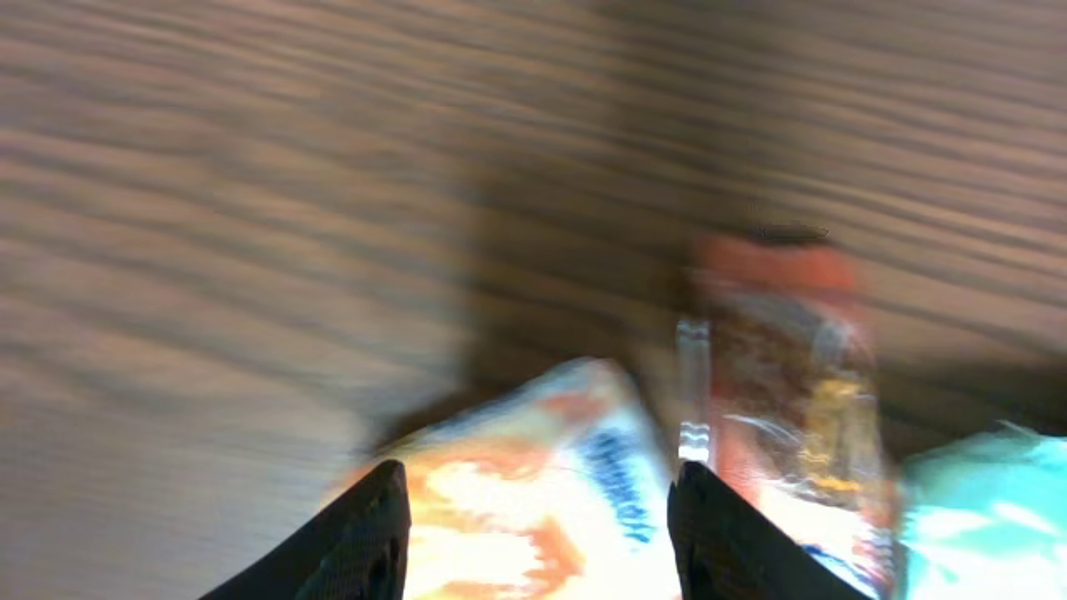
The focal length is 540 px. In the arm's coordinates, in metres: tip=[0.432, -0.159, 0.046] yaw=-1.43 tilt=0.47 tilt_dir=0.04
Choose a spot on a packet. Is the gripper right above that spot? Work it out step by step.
Packet: at (539, 477)
Going straight down, the gripper lands at: (525, 436)
Gap right in the image ≈ 0.004 m
Gap up in the image ≈ -0.010 m
Image right, in the arm's axes = (cos(yaw), sin(yaw)) = (cos(-1.43), sin(-1.43)) = (0.140, -0.990)
Image up, in the arm's axes = (-sin(yaw), cos(yaw)) = (0.990, 0.140)
Move = gap right × image right + gap up × image up = 0.004 × (0.140, -0.990) + (-0.010) × (0.990, 0.140) = (-0.009, -0.005) m
New position = tip + move = (0.432, -0.159) + (-0.009, -0.005) = (0.423, -0.164) m
Length of the move = √((-0.009)² + (-0.005)²) = 0.010 m
Lined up (within 0.02 m)? 0.010 < 0.02, so yes
